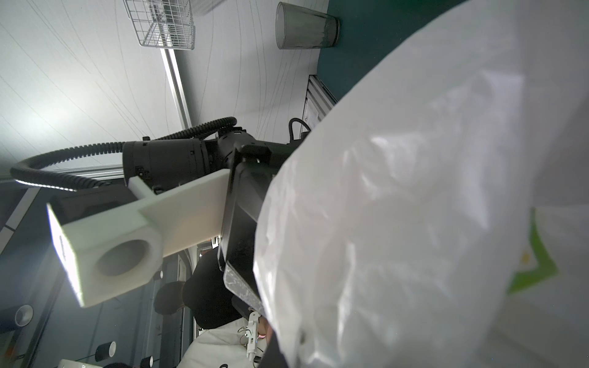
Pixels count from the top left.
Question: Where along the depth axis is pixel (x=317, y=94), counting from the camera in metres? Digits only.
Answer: 0.650

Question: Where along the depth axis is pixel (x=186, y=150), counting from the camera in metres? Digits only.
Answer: 0.166

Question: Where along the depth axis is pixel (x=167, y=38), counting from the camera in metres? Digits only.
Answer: 0.493

